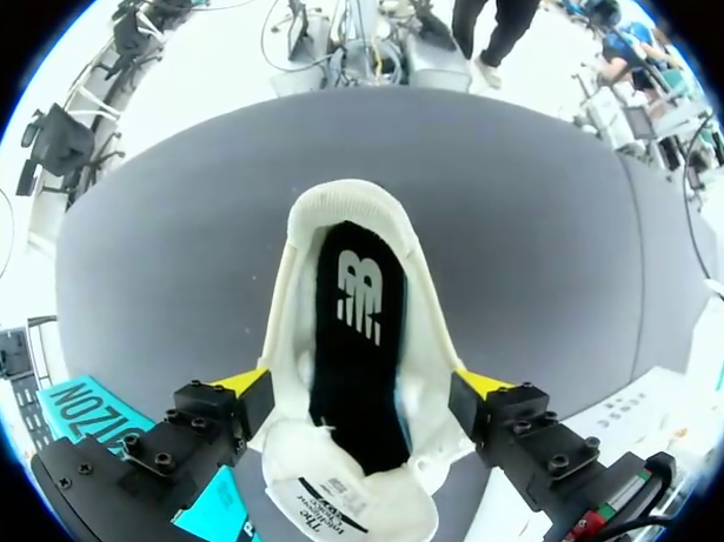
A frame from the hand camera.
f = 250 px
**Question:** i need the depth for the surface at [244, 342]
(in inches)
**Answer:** Depth: 7.9 inches.

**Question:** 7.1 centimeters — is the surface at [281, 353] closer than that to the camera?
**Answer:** no

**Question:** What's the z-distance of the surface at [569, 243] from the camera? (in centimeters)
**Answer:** Roughly 18.8 centimeters from the viewpoint.

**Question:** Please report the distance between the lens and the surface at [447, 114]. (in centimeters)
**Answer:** Roughly 20.0 centimeters from the viewpoint.

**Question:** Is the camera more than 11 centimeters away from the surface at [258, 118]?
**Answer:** yes

